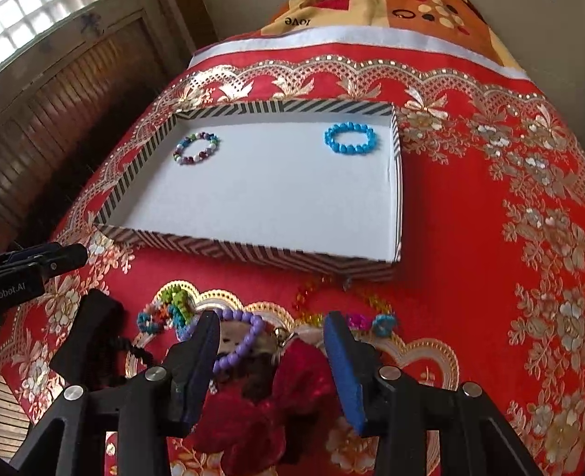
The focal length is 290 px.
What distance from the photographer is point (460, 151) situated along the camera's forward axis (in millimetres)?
302

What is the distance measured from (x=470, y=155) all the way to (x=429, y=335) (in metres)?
0.231

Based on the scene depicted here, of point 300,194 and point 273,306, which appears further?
point 300,194

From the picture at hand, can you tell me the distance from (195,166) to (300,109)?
0.520ft

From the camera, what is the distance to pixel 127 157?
1.382 ft

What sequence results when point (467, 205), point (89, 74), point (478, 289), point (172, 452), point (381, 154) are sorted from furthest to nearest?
point (89, 74), point (381, 154), point (467, 205), point (478, 289), point (172, 452)

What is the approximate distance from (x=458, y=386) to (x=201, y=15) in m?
1.041

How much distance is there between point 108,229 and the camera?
275 millimetres

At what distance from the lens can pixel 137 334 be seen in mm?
234

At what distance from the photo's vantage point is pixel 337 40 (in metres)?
0.415

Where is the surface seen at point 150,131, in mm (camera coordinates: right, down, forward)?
(-258, -201, 455)

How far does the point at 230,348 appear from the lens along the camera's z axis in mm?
197

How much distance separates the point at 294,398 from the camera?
5.86 inches

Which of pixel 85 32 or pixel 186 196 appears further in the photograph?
pixel 85 32

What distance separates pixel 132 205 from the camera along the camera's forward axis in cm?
33.1

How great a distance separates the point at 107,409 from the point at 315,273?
0.650ft

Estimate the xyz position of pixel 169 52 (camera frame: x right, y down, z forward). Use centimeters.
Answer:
(-34.6, -55.3, 65.2)

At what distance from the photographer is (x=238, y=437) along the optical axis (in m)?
0.143

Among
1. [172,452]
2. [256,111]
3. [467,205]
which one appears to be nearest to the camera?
[172,452]

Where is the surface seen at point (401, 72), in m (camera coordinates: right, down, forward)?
(0.182, -0.267, 0.382)

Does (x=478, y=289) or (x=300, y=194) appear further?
(x=300, y=194)

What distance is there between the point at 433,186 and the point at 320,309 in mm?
179

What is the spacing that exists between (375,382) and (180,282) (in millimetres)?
228
